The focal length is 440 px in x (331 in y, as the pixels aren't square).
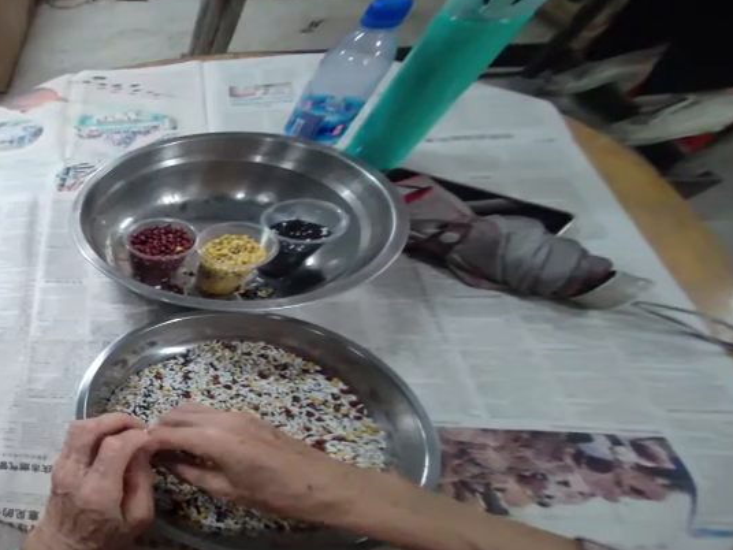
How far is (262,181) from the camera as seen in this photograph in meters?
0.488

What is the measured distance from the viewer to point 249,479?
272mm

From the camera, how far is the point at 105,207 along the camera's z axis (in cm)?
43.4

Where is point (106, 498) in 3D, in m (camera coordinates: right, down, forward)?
(-0.114, 0.174, 0.230)

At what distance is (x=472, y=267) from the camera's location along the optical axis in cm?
57.1

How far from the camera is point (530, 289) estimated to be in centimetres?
57.7

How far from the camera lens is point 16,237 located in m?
0.424

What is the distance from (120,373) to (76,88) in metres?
0.593

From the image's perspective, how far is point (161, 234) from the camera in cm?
41.3

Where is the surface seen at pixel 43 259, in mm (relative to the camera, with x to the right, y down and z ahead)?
(-275, -43, 416)

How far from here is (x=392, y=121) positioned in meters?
0.602

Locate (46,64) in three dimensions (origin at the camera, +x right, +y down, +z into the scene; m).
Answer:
(-1.050, -1.189, 1.692)

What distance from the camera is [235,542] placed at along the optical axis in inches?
12.51

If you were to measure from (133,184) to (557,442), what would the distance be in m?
0.447
